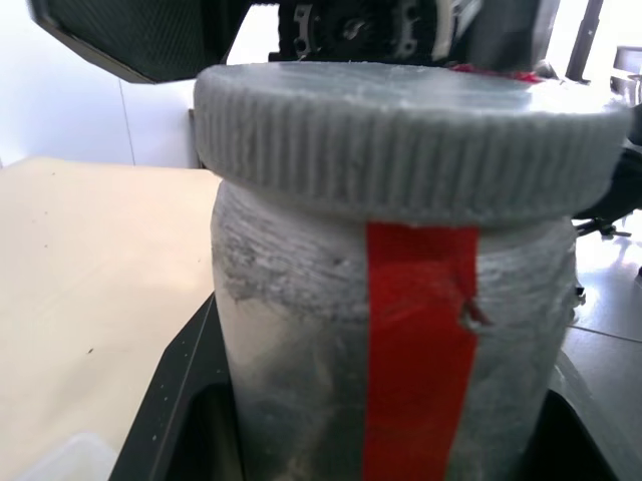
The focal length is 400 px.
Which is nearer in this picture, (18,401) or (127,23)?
(127,23)

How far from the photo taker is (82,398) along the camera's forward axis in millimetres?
235

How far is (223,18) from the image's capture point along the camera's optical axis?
0.09m

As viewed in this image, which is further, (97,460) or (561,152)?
(97,460)

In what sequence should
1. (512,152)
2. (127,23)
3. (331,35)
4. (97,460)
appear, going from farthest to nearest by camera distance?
(97,460)
(331,35)
(127,23)
(512,152)

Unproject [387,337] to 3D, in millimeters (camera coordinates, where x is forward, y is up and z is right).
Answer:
(58, -14, 10)

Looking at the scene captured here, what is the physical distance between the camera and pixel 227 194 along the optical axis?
0.06m

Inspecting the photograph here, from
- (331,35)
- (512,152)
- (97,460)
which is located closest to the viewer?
(512,152)

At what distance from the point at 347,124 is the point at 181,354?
0.05 meters

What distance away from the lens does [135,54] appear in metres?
0.08

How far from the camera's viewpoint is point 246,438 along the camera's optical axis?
6.3 centimetres

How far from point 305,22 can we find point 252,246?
0.09m

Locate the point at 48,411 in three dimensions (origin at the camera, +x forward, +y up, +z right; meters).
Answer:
(0.227, -0.099, -0.158)

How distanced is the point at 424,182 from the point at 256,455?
50 mm

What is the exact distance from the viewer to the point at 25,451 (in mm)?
203

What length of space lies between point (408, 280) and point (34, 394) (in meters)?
0.28

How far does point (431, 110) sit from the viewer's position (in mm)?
48

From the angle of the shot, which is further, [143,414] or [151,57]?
[151,57]

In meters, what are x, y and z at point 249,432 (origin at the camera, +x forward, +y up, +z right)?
(0.062, -0.030, -0.011)

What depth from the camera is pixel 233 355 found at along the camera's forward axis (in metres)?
0.06

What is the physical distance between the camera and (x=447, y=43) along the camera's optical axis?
0.11 meters

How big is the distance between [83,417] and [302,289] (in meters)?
0.23
